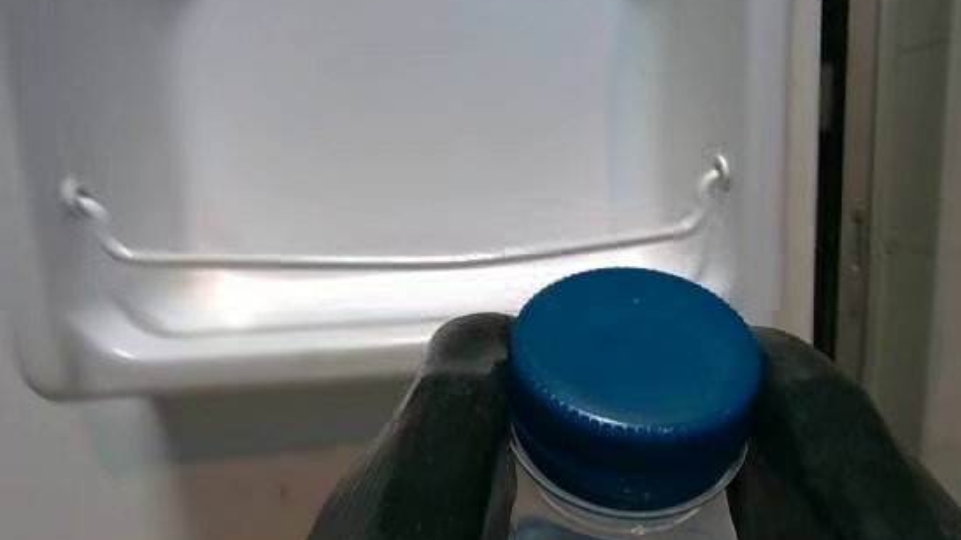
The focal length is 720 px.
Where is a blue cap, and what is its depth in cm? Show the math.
Pixel: (637, 365)
Endpoints: (511, 390), (756, 390)
Size in the image = 756 - 511 = 245 px
Real size ≈ 2.6 cm
Distance = focal length × real size / size in the image = 720 × 2.6 / 245 = 7.6 cm
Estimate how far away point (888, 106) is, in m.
0.875
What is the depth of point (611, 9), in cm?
23.7
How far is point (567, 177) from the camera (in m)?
0.239
